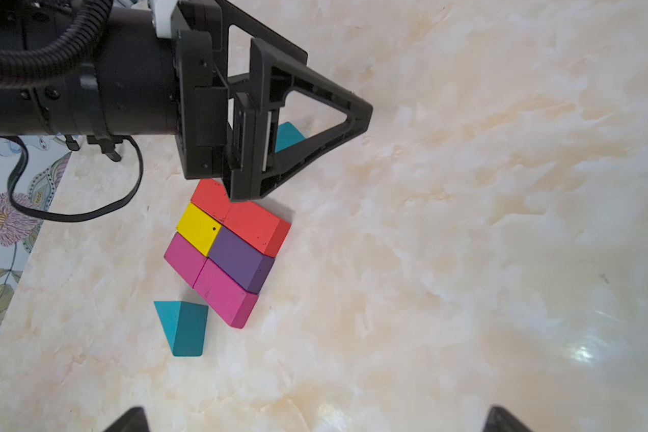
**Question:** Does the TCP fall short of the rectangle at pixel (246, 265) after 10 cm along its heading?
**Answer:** yes

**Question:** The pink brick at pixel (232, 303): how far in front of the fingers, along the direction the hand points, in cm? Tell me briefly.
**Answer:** 15.9 cm ahead.

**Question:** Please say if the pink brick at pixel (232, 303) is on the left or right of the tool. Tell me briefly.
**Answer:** Left, I think.

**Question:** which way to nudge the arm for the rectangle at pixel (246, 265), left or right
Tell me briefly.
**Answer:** Hmm, left.

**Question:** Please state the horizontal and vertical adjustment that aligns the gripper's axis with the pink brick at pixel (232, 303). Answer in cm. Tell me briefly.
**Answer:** Go 6.8 cm to the left and 7.8 cm down.

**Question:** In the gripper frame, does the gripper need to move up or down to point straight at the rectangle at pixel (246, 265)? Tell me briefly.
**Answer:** Go down.

